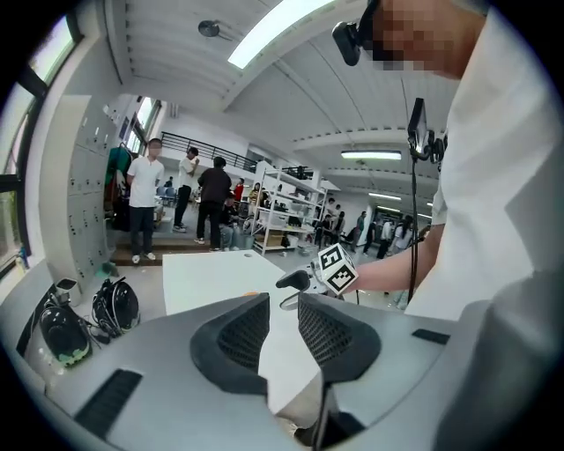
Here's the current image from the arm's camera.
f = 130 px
**Question:** How far is pixel (323, 269) located from pixel (321, 155) in m? Digits only.
**Answer:** 4.19

**Question:** how far away is pixel (224, 240) from the camera in this shot
Report lengths in m. Digits only.
**Answer:** 2.69

**Question:** Is pixel (287, 120) farther from the camera than pixel (211, 282), or is it the other way around?
**Answer:** pixel (287, 120)

**Question:** Say the depth of pixel (323, 269). Report lengths in m. Digits only.
**Answer:** 0.28

**Question:** Given pixel (235, 139) and pixel (282, 216), return the one farther from the camera.
**Answer:** pixel (235, 139)

**Question:** need distance pixel (235, 139) to pixel (282, 216)
Report lengths in m. Digits only.
**Answer:** 6.42

